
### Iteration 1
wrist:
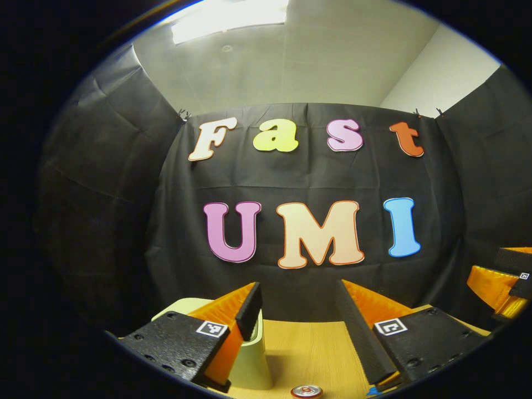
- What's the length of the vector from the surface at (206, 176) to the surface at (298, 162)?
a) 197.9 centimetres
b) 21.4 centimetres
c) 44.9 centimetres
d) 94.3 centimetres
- c

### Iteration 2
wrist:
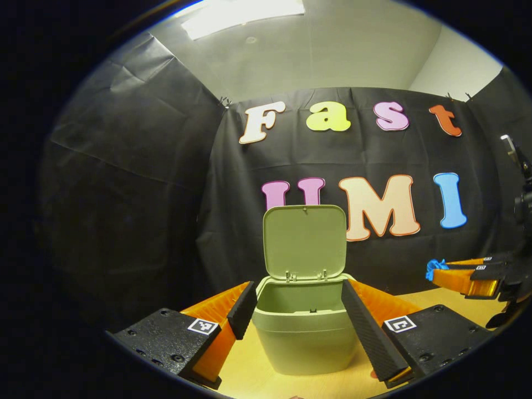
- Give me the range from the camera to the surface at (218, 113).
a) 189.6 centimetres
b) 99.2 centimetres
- b

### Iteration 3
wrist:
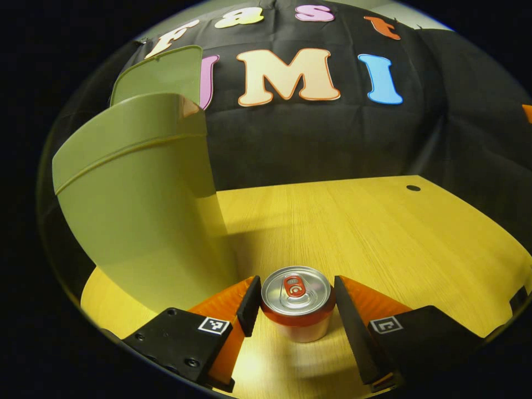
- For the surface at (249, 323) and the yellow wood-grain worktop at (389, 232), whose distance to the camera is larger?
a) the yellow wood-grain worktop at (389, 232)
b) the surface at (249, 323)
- a
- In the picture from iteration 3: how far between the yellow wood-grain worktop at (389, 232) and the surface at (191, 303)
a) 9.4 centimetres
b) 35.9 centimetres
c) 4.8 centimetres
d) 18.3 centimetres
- b

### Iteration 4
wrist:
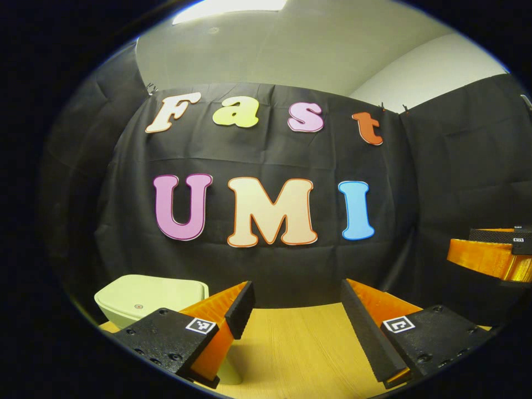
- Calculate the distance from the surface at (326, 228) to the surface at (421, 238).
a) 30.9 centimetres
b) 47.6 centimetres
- b
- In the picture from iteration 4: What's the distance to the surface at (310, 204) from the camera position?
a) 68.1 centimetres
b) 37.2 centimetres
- a
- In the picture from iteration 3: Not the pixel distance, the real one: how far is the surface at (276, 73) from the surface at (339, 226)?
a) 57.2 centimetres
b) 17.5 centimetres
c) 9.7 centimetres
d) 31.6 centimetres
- a
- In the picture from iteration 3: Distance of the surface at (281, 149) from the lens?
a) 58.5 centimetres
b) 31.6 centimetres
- a
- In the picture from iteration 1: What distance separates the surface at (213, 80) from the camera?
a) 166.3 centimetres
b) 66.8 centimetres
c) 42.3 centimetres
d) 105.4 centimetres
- a
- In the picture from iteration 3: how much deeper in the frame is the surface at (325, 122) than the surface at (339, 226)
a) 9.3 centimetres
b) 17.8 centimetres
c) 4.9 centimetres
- b
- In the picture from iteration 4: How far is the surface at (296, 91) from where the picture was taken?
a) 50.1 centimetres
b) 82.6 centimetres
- b
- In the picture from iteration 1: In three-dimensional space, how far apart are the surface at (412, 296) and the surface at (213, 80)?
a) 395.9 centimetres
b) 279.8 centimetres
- b
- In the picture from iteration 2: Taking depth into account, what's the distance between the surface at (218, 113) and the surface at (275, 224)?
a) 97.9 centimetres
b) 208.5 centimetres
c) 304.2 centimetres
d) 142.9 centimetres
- a
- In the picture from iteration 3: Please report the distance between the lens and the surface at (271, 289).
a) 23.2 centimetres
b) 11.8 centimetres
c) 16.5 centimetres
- b
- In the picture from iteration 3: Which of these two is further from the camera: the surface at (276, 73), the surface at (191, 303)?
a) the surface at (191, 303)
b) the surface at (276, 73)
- b
